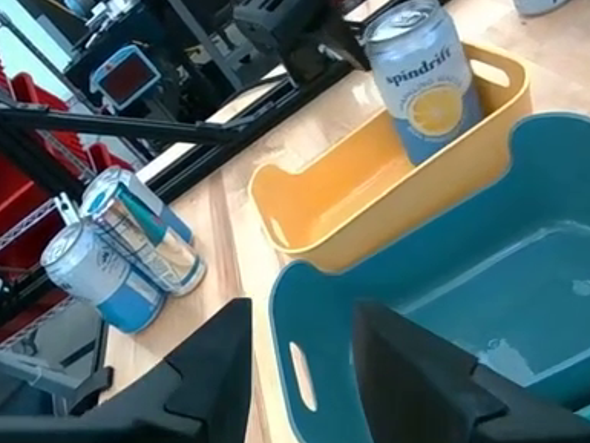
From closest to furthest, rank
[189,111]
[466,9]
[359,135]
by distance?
[359,135]
[466,9]
[189,111]

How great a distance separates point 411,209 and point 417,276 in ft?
0.154

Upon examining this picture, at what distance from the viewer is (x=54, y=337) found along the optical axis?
1914mm

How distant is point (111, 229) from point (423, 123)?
11.44 inches

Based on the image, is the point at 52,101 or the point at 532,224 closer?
the point at 532,224

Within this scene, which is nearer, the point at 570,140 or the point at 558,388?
the point at 558,388

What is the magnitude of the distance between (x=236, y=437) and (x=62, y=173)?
0.655 meters

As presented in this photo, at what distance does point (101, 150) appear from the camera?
200.2 centimetres

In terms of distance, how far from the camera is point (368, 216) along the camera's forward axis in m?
0.322

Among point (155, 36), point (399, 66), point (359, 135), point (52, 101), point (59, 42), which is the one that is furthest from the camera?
point (59, 42)

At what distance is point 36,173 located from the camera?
630 millimetres

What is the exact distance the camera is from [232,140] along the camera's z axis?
0.670m

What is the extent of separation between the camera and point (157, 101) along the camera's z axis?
8.973 ft

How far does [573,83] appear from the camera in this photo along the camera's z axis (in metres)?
0.412

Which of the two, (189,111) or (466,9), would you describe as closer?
(466,9)

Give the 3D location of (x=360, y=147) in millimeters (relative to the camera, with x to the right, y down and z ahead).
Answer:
(57, -65, 448)

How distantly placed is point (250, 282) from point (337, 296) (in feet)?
0.484

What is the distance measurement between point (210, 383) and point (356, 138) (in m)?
0.396

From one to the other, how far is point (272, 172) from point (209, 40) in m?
2.689

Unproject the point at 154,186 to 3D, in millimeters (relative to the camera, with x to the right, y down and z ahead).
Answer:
(-213, -53, 733)

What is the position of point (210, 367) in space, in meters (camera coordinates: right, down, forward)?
(-0.012, 0.021, 0.070)

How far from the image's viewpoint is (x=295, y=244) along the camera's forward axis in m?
0.436

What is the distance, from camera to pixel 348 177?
0.458 meters
